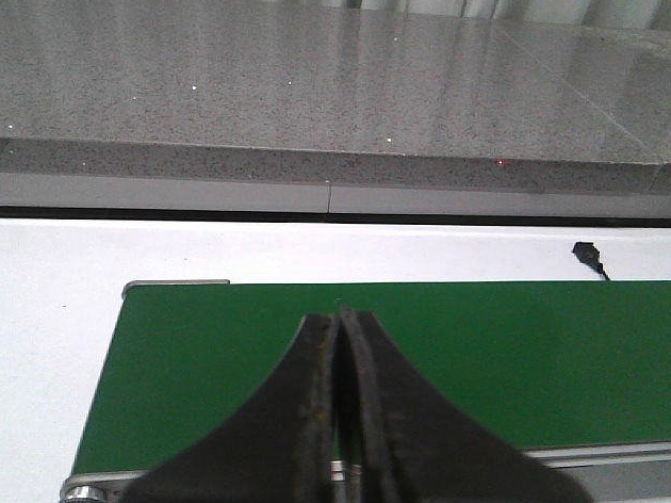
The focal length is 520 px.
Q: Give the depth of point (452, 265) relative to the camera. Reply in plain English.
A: Measured from the camera, point (452, 265) is 571 millimetres away.
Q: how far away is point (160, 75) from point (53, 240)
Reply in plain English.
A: A straight line from point (53, 240) to point (160, 75) would be 263 millimetres long.
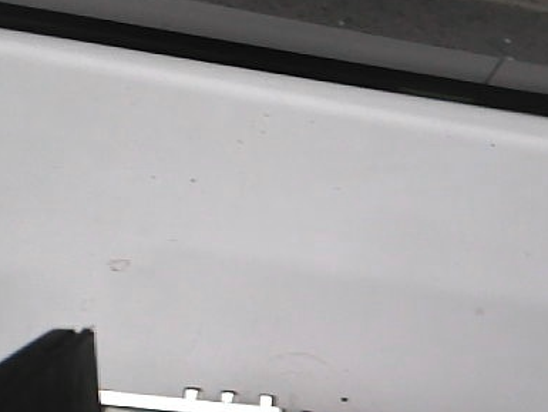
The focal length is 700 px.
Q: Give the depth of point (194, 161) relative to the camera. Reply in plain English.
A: Measured from the camera, point (194, 161) is 367 millimetres away.
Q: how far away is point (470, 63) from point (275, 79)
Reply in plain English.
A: A straight line from point (275, 79) to point (470, 63) would be 106 millimetres long.
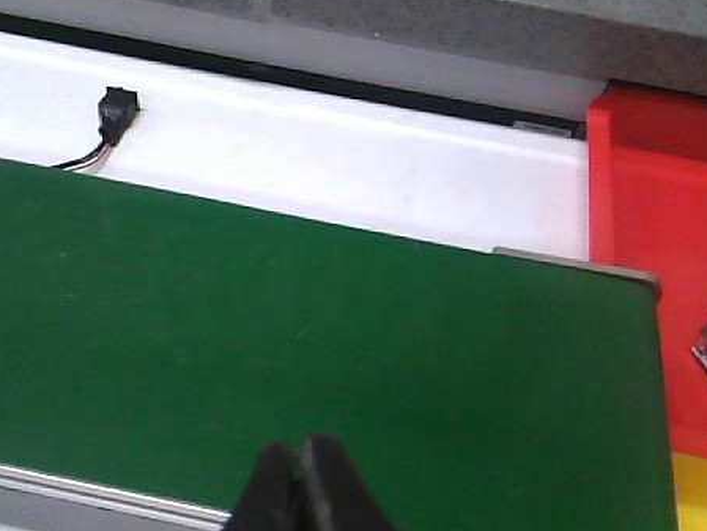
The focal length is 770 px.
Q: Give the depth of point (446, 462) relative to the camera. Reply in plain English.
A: Measured from the camera, point (446, 462) is 304 millimetres away.
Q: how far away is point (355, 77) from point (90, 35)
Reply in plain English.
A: A straight line from point (90, 35) to point (355, 77) would be 188 millimetres long.
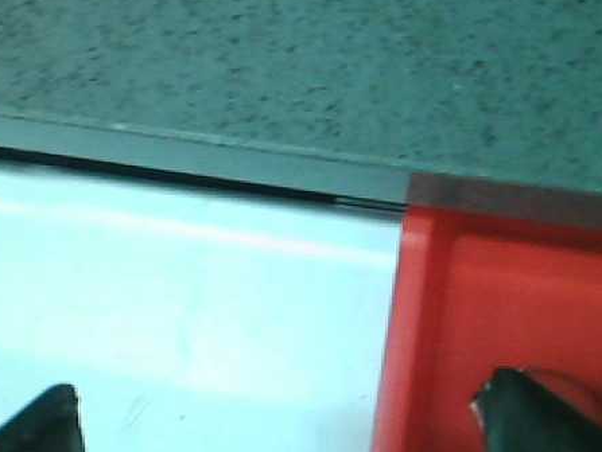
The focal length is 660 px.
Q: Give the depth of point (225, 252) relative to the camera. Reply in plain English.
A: Measured from the camera, point (225, 252) is 345 millimetres away.
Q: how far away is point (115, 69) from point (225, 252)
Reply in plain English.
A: A straight line from point (225, 252) to point (115, 69) would be 112 millimetres long.
